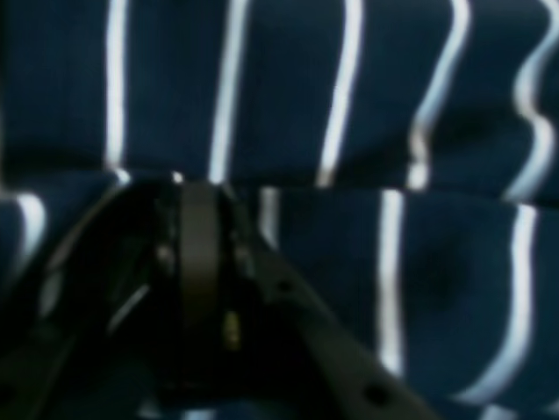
Input: Please tell me the depth of the spot at pixel (160,126) as seen from the camera. In cm, please.
Output: Approximately 11.4 centimetres
Input: How far away does the spot at pixel (455,67) sit from the point where this was shot, in cm?
Output: Approximately 14.5 centimetres
Input: Find the real distance, not the image one, between the t-shirt at pixel (412,137) and the spot at pixel (160,126). In cm, please.
Output: Approximately 6.9 centimetres
Input: Give me the range from the camera to the t-shirt at pixel (412,137). In cm, please.
Output: Approximately 13.9 centimetres
Input: Distance between the spot at pixel (17,254) and the spot at pixel (455,67) please
In cm, please.
Output: Approximately 12.6 centimetres
Input: How far is the spot at pixel (444,211) away from the spot at pixel (78,128), in cm?
Output: Approximately 9.9 centimetres
Input: Taking the spot at pixel (17,254) as the closer one, how much farther is the spot at pixel (444,211), in cm?
Output: Approximately 4.3 centimetres
